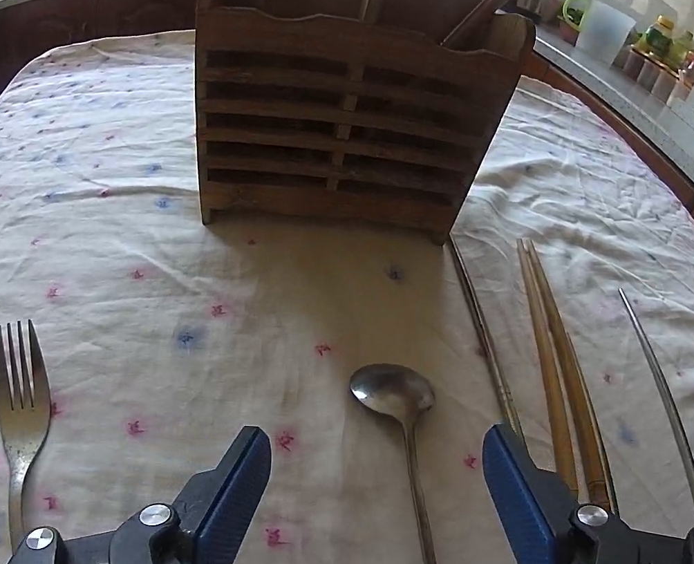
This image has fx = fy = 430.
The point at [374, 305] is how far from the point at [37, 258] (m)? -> 0.181m
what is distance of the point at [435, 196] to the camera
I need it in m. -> 0.223m
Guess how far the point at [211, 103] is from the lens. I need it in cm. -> 17.5cm
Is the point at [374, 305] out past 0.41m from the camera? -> no
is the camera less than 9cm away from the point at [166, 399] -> no
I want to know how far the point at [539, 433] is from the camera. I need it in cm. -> 16.7cm
